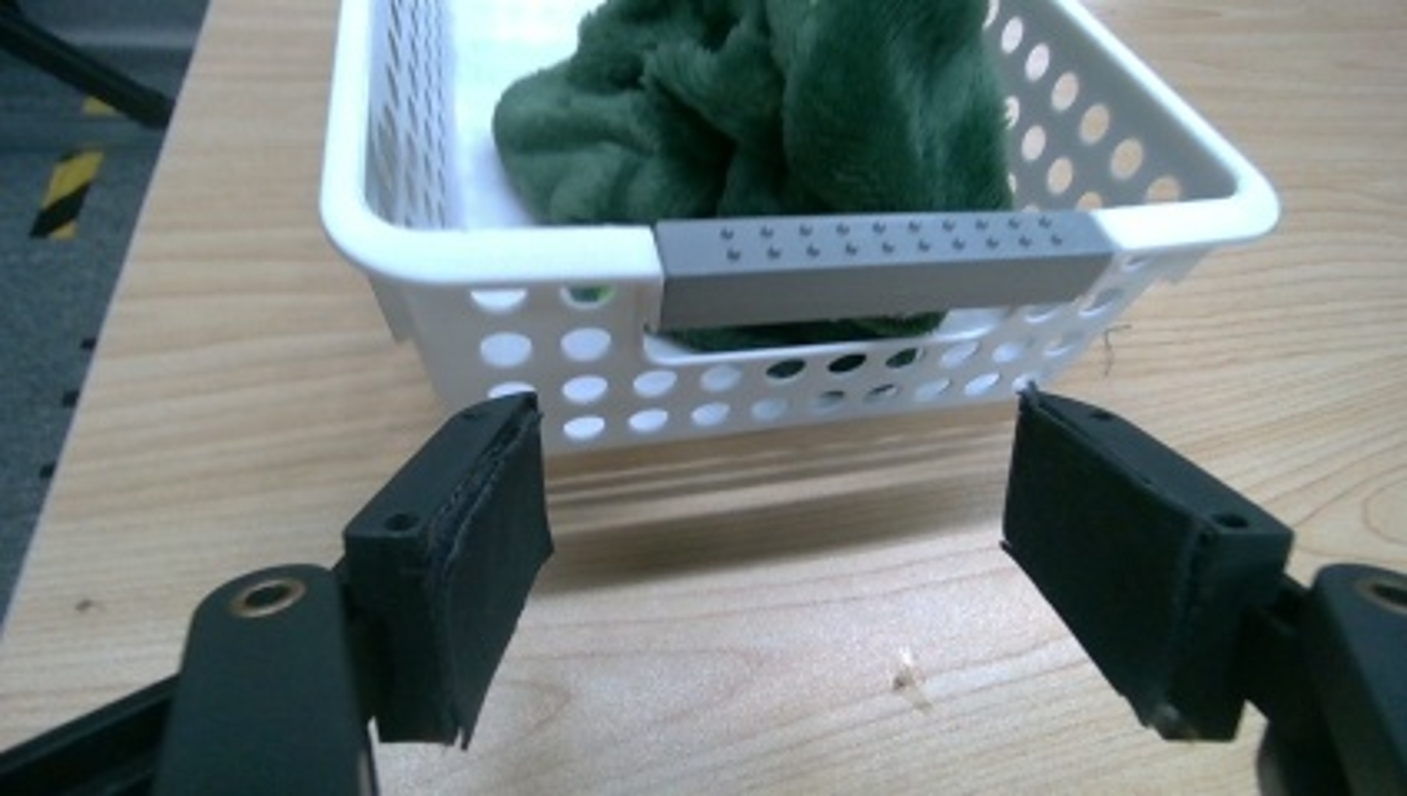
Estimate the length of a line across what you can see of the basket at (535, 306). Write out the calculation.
Actual span ≈ 16.4 cm
Edges: (326, 225), (1269, 225)
Span in pixels = 1269 − 326 = 943 px
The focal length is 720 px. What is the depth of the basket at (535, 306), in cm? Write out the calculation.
Distance = focal length × actual span ÷ span in pixels = 720 × 16.4 ÷ 943 = 12.5 cm
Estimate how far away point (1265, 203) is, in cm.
13.8
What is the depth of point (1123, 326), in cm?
22.5
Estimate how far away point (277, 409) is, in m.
0.167
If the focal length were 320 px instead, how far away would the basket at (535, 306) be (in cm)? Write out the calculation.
Distance = focal length × actual span ÷ span in pixels = 320 × 16.4 ÷ 943 = 5.6 cm
